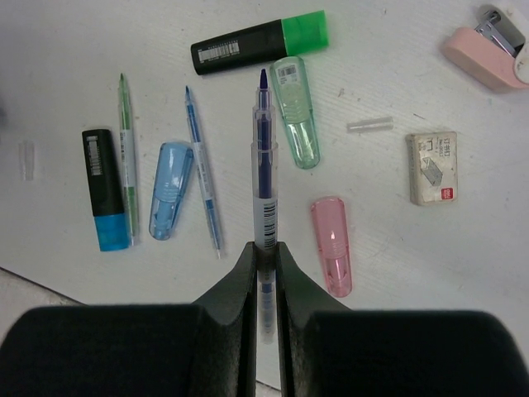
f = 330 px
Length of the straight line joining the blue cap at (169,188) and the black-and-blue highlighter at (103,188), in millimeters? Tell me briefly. Around 58 millimetres, point to point.
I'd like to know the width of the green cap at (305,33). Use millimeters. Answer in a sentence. I'd say 31 millimetres.
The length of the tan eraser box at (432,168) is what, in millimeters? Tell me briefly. Looks like 51 millimetres.
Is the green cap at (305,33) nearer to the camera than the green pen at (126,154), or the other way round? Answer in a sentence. The closer one is the green cap.
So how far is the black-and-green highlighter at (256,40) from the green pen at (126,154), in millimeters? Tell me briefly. Straight line: 141 millimetres.
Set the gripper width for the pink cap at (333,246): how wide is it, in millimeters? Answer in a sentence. That'd be about 25 millimetres.
